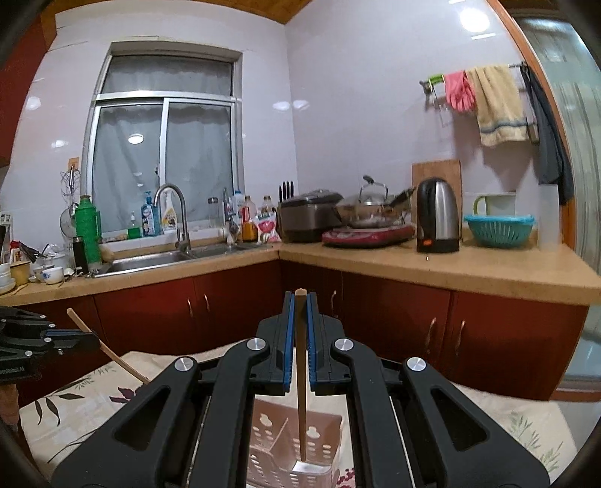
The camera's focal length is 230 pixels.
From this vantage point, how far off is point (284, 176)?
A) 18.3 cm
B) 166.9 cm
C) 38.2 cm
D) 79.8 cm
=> B
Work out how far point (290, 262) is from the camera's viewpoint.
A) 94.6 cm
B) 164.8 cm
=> A
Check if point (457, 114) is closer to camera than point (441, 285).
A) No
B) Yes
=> A
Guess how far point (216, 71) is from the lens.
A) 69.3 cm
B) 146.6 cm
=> B
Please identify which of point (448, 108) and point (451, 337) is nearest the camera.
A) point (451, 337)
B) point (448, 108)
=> A
